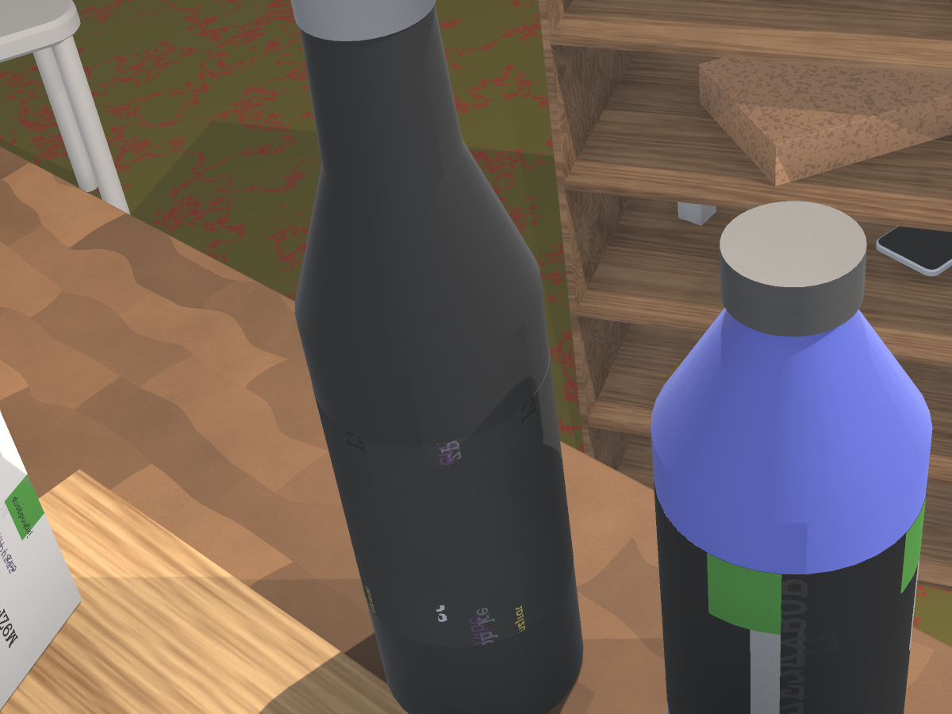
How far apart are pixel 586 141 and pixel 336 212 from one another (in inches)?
44.82

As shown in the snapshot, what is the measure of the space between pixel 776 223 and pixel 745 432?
0.148ft

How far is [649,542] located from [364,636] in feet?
0.310

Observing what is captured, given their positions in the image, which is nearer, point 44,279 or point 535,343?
point 535,343

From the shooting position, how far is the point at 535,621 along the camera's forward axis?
16.19 inches

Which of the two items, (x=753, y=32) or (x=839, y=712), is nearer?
(x=839, y=712)

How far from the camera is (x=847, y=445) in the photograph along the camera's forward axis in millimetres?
324

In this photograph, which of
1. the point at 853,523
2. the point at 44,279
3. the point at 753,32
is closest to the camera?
the point at 853,523

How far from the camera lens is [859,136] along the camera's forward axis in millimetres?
1358

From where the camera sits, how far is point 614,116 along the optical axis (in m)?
1.484

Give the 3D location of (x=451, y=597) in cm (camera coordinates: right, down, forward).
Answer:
(-0.6, 6.2, 39.5)

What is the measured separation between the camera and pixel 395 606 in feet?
1.333

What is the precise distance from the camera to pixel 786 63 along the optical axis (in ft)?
4.707

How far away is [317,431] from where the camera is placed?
1.779 feet

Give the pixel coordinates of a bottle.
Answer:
(789, 484)

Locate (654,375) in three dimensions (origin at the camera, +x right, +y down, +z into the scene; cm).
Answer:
(19.3, 2.0, 164.4)

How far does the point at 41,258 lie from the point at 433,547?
1.073ft

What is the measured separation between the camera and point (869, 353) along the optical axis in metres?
0.327
